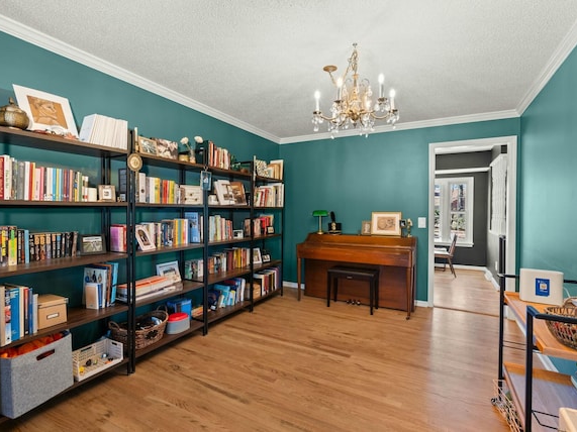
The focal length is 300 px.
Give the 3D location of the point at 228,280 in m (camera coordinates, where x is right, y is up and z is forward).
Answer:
(-0.77, -0.82, 3.86)

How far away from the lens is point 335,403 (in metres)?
2.04

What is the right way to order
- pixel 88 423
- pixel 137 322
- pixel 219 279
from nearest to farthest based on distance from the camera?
pixel 88 423, pixel 137 322, pixel 219 279

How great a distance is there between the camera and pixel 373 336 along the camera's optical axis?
10.3 feet

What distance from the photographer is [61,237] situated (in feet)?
6.79

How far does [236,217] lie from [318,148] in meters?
1.75

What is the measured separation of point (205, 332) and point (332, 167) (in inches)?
118

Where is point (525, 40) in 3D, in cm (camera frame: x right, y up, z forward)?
(165, 122, 215)

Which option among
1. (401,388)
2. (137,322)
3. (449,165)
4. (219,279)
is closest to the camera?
(401,388)

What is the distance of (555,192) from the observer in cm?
248

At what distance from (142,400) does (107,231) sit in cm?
132

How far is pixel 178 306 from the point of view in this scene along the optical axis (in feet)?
9.94

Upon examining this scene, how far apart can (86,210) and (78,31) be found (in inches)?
50.1

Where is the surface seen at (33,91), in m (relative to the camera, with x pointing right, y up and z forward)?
(-1.73, 0.85, 2.01)

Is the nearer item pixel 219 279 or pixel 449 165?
pixel 219 279

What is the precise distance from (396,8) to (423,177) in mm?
2761

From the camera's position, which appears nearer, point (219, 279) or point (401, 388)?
point (401, 388)

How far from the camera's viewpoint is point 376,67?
2522 millimetres

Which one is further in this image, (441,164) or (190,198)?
(441,164)

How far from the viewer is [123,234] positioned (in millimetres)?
2357

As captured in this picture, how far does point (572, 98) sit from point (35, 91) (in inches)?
145

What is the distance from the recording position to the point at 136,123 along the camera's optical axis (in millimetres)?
2753

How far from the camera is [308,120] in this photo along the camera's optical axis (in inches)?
160
